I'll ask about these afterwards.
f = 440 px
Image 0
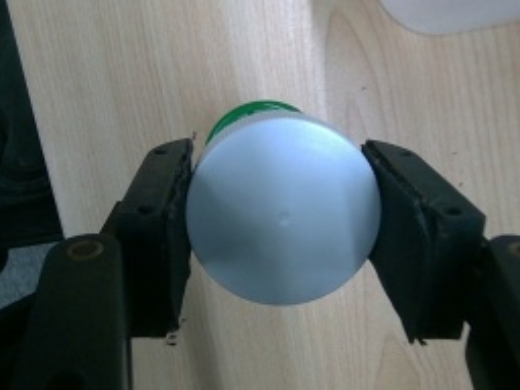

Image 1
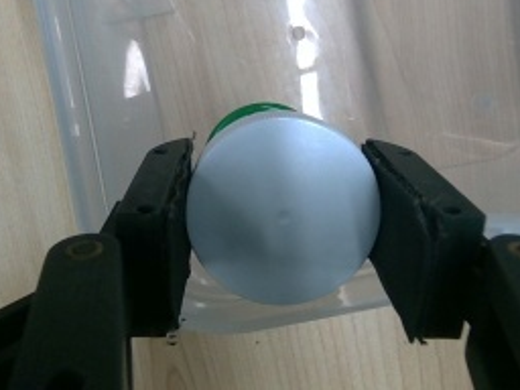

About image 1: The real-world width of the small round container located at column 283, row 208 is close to 38 millimeters.
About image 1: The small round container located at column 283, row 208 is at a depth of 86 millimeters.
